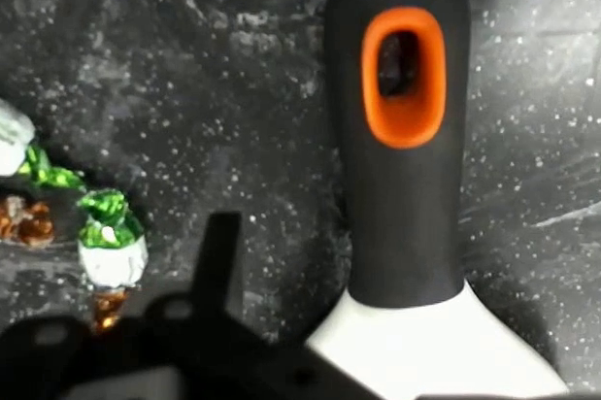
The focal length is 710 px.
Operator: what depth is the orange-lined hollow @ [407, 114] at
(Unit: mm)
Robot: 185 mm.
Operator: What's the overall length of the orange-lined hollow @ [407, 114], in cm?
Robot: 3.6 cm.
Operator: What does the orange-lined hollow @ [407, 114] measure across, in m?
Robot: 0.021 m.
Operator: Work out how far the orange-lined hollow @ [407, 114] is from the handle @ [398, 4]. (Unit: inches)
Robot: 1.2 in.
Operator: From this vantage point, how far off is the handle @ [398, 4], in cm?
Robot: 16.8 cm.
